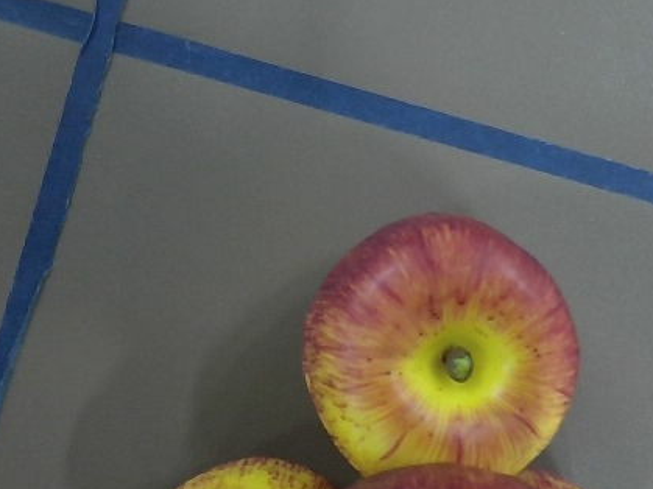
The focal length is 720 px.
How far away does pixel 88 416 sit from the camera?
0.229 metres

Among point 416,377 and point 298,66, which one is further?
point 298,66

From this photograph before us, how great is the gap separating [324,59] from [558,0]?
0.079m

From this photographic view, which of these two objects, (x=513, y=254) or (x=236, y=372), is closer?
(x=513, y=254)

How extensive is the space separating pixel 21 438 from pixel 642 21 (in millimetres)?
237

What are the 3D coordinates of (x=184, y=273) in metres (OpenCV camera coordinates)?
(-0.044, 0.009, 0.229)

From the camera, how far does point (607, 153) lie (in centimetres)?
23.0

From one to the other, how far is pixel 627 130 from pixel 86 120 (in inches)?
6.77

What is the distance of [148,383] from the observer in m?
0.229

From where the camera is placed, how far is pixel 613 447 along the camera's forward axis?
0.233 metres

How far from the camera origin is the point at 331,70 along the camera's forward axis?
0.228 meters

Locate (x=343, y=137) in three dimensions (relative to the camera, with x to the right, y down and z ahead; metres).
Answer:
(0.005, -0.034, 0.229)

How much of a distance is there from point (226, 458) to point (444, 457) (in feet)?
0.276

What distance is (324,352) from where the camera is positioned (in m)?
0.178

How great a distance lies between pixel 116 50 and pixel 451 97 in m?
0.105

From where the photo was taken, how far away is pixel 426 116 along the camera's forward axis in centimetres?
22.9

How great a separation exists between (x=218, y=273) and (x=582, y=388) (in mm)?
123

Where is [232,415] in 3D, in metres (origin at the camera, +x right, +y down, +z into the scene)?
(-0.029, 0.053, 0.230)

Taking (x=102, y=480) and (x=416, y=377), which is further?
(x=102, y=480)

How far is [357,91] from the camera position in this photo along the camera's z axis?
0.228m

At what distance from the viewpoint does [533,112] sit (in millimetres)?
230
